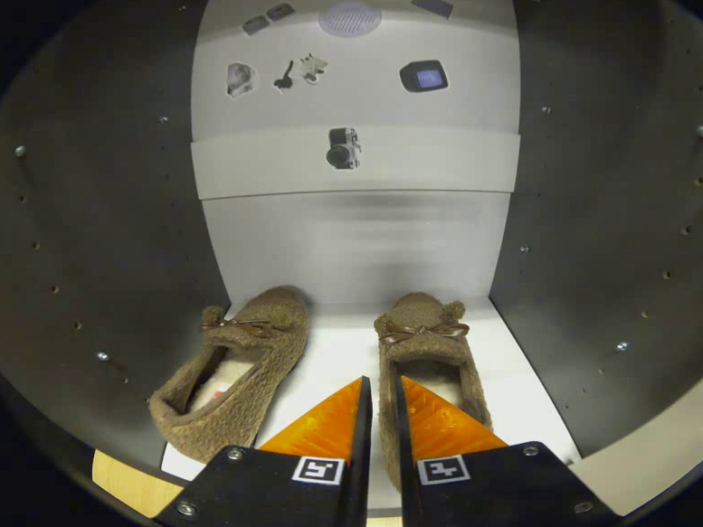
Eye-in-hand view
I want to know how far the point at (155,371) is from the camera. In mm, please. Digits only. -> 193
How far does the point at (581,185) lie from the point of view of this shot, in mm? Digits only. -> 168
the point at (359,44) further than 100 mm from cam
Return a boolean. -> True
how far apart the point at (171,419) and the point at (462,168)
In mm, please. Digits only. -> 348
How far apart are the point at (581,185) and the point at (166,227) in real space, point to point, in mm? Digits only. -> 352
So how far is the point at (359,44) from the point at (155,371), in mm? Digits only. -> 386
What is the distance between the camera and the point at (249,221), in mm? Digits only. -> 308
